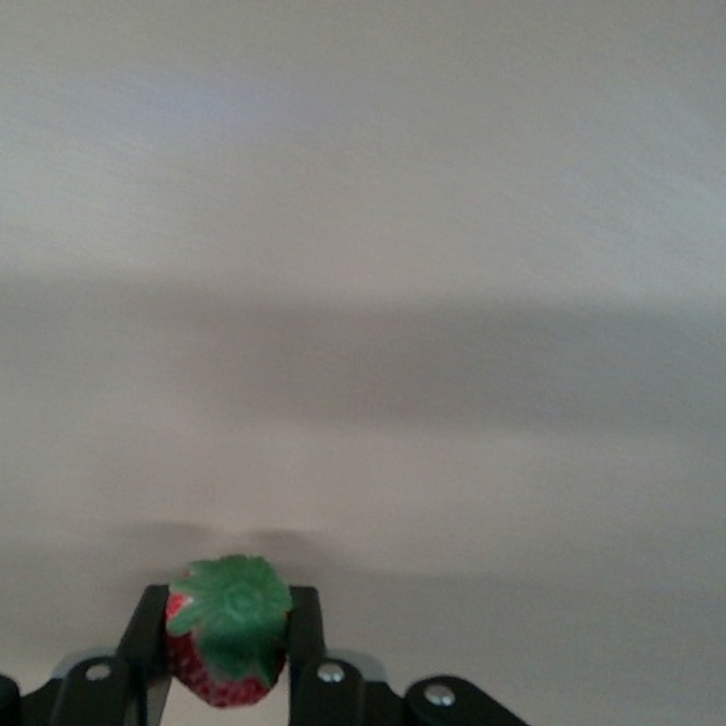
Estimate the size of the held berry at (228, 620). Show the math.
Real size ≈ 3.3 cm
Endpoints: (228, 556), (228, 707)
Size in the image = 707 - 556 = 151 px
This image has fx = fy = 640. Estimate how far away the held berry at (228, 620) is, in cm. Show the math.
Distance from the camera = focal length × real size / size in the image = 640 × 3.3 / 151 = 14.0 cm
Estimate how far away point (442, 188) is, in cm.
14.6
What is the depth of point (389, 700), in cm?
11.7
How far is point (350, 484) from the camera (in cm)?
16.3
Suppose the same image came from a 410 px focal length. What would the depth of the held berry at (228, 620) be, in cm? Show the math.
Distance from the camera = focal length × real size / size in the image = 410 × 3.3 / 151 = 9.0 cm
